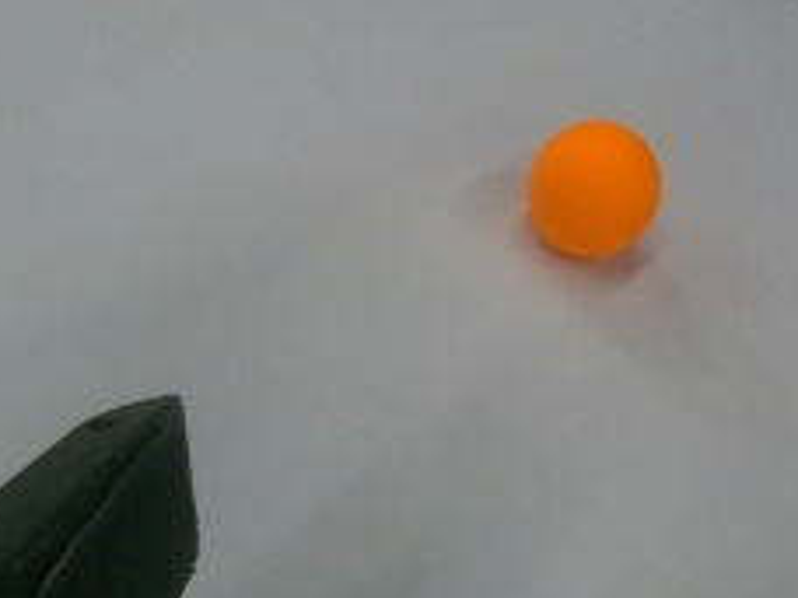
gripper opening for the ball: 3.8 centimetres
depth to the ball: 21.3 centimetres
